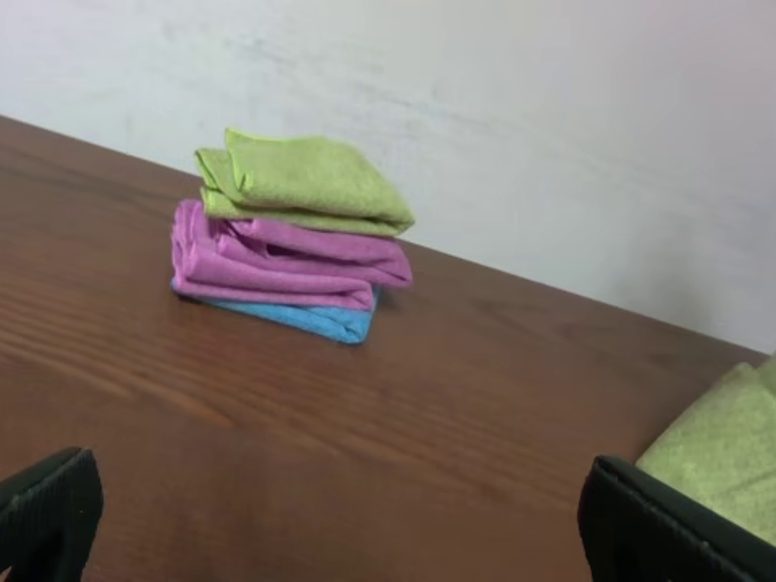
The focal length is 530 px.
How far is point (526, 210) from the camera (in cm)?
62.5
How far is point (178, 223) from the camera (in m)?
0.403
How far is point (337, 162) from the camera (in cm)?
44.2
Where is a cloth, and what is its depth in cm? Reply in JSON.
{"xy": [306, 183], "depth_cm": 38.6}
